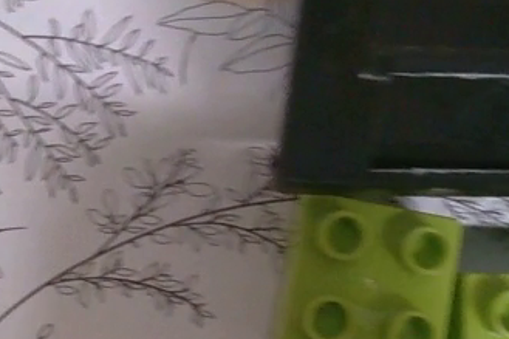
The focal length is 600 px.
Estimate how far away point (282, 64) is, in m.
0.137
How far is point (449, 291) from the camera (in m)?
0.116
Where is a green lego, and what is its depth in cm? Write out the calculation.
Location: (373, 267)
Endpoints: (287, 271), (451, 298)
Size in pixels = √((451 − 287)² + (298 − 271)²) = 166 px
Real size ≈ 3.2 cm
Depth = focal length × real size ÷ size in pixels = 600 × 3.2 ÷ 166 = 11.6 cm
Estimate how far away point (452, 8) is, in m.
0.137
